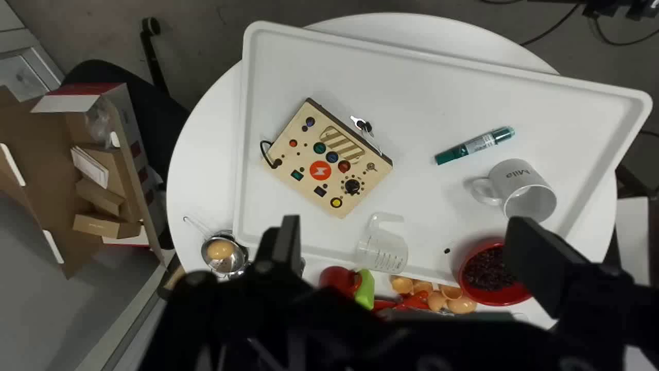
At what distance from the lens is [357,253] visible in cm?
81.1

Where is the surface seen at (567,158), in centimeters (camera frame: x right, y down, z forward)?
(42.4, -4.8, 67.2)

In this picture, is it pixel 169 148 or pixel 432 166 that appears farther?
pixel 169 148

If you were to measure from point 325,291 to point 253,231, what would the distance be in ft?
2.462

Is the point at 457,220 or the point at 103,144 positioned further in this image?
the point at 103,144

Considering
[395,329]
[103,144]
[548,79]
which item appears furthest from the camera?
[103,144]

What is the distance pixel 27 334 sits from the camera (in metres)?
0.923

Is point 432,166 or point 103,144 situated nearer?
point 432,166

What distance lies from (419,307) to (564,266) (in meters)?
0.765

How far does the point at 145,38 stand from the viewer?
4.688 feet

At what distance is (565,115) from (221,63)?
1275 mm

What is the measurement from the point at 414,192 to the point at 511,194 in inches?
6.79

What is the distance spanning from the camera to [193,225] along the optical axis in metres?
0.845

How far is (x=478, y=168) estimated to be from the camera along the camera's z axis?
69.8 cm

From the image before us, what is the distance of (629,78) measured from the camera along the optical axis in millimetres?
1412

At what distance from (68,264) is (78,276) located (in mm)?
102

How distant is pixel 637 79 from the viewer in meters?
1.410

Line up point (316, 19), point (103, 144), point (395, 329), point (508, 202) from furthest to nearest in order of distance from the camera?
1. point (316, 19)
2. point (103, 144)
3. point (508, 202)
4. point (395, 329)

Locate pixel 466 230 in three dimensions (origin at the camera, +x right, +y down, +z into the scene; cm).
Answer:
(27.7, 9.0, 76.2)

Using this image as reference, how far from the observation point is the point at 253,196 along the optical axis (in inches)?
30.84

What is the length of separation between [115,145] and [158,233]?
284 millimetres

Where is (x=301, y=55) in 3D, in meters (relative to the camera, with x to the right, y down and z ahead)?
(-0.046, -0.220, 0.640)

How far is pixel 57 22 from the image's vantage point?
4.980 feet
